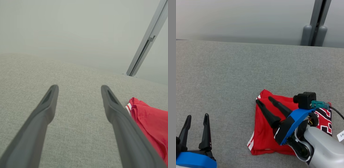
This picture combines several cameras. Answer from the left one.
Find the depth of the surface at 67,128.

roughly 20.6 centimetres

Find the depth of the surface at 76,115.

roughly 23.4 centimetres

Find the depth of the surface at 133,67.

roughly 74.2 centimetres

